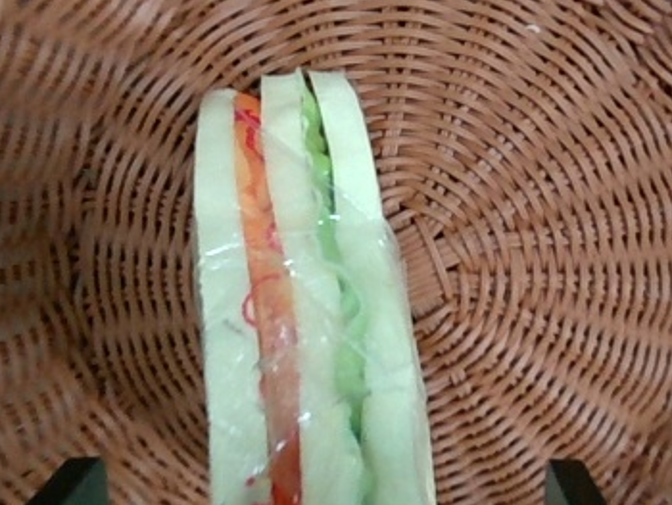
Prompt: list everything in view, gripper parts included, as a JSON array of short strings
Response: ["wrapped sandwich", "wicker basket", "left gripper fingertip", "right gripper fingertip"]

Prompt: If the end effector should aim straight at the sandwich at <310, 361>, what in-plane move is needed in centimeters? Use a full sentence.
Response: Aligning the claw with the sandwich at <310, 361> in the end effector's frame takes 0.5 centimetres left and 2.2 centimetres up.

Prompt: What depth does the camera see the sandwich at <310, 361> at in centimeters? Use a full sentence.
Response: The camera sees the sandwich at <310, 361> at a depth of 16.9 centimetres.

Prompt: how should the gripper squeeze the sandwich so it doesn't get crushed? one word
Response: Gently

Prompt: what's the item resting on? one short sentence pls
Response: It's resting in a brown woven wicker basket.

